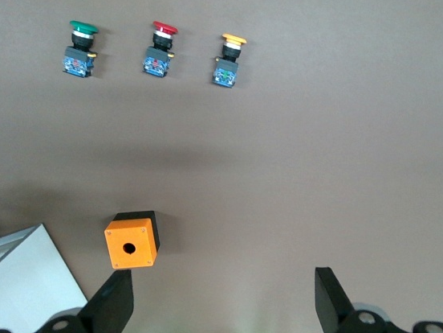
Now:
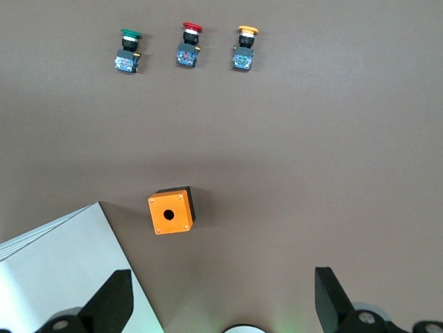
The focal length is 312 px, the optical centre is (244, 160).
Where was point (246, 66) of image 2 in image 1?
[229, 83]
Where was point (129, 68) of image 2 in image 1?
[82, 72]
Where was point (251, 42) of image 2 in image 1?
[237, 55]
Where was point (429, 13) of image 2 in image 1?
[438, 41]
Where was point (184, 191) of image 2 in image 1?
[148, 221]
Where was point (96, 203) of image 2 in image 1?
[40, 225]
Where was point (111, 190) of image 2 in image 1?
[58, 211]
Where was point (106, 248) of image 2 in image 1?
[52, 280]
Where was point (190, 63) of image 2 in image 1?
[161, 73]
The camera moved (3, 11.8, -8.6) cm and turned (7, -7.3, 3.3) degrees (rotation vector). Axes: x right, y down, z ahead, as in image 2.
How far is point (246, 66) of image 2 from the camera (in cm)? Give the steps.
In image 1: (229, 83)
Lens distortion: small
With the camera's turn undone = (229, 83) rotated by (-7, 7.3, -3.3) degrees = (265, 122)
Shift in y = 122 - 66 = 56 px
Pixels from centre = 122 - 160 = -38 px
Depth = (focal length × move down - pixels from centre × move ahead) / shift = (312 × 11.8 - (-38) × (-8.6)) / 56 = (3681.6 - 326.8) / 56 = 3354.8 / 56 = 59.9 cm
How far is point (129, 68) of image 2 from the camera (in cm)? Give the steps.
In image 1: (82, 72)
Lens distortion: small
With the camera's turn undone = (82, 72) rotated by (-7, 7.3, -3.3) degrees = (129, 123)
Shift in y = 123 - 68 = 55 px
Pixels from centre = 123 - 160 = -37 px
Depth = (focal length × move down - pixels from centre × move ahead) / shift = (312 × 11.8 - (-37) × (-8.6)) / 55 = (3681.6 - 318.2) / 55 = 3363.4 / 55 = 61.2 cm
